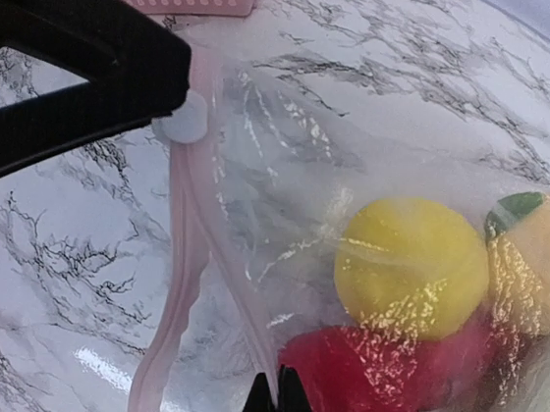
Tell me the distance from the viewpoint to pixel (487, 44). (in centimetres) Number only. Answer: 31.4
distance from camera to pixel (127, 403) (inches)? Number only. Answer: 8.5
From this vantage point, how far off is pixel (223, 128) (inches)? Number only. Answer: 10.9
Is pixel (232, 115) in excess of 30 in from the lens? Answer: Nope.
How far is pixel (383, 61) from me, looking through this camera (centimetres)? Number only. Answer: 30.2
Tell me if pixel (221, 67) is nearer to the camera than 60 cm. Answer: Yep.
